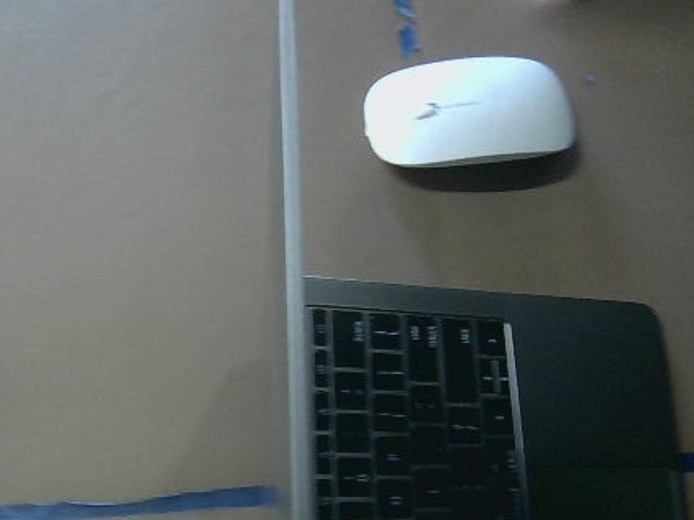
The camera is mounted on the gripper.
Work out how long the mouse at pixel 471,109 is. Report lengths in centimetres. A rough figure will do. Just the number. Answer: 11
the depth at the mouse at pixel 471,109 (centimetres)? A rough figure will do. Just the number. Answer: 41
